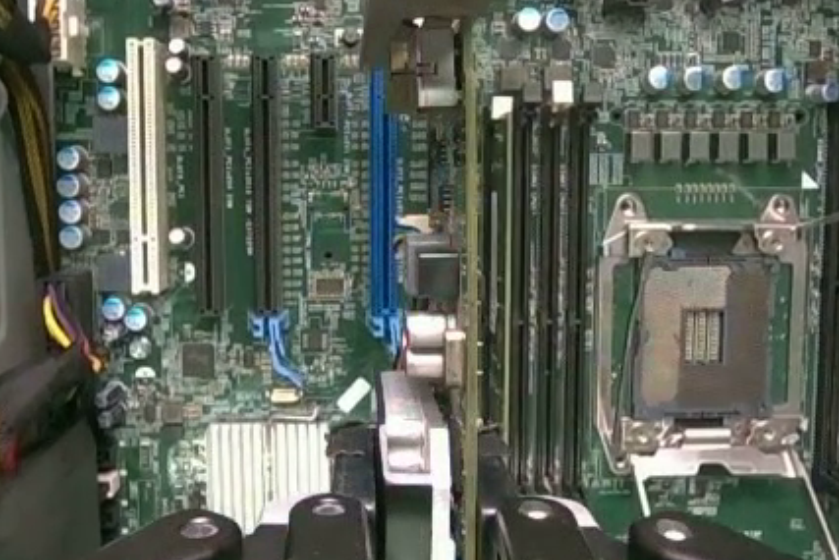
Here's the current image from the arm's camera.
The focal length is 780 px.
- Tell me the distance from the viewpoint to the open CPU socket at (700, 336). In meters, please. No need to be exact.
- Looks like 0.28 meters.
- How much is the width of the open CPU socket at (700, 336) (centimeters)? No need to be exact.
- Just about 8 centimeters.
